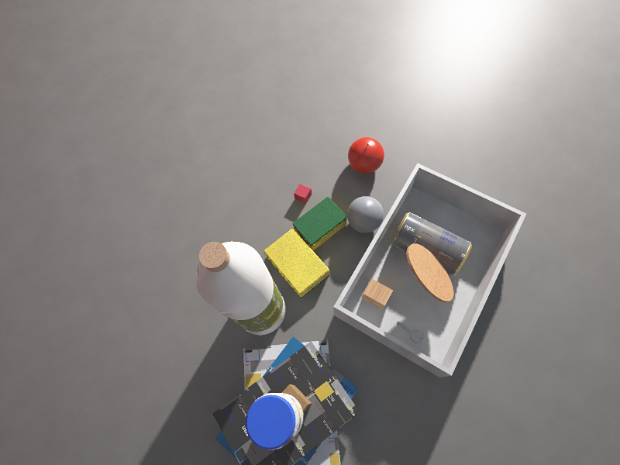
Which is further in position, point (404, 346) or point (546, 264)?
point (546, 264)

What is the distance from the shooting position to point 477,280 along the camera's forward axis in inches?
28.61

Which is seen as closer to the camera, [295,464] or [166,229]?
[295,464]

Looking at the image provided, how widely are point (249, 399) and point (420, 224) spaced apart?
0.398m

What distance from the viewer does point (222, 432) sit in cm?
63.8

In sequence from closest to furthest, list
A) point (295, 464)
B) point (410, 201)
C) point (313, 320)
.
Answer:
point (295, 464)
point (313, 320)
point (410, 201)

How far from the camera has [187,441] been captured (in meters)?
0.661

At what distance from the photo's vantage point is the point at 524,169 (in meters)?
0.804

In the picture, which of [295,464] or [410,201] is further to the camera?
[410,201]

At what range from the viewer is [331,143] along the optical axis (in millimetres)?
851

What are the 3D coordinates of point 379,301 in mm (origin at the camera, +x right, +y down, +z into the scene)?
(116, 115, 691)

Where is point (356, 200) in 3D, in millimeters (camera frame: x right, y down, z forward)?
(84, -58, 738)

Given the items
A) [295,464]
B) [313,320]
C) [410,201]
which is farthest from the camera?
[410,201]

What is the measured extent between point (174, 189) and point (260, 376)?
0.408 metres

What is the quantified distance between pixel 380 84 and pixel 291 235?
409 millimetres

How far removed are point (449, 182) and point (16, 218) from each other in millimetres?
844

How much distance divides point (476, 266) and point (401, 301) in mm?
150

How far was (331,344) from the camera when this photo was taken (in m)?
0.703

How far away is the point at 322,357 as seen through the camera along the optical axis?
680 millimetres

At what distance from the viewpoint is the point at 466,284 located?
2.377 feet

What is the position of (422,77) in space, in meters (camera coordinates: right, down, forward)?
(0.246, -0.340, 0.900)

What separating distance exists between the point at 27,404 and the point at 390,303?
64.1 centimetres

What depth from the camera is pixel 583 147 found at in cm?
81.4
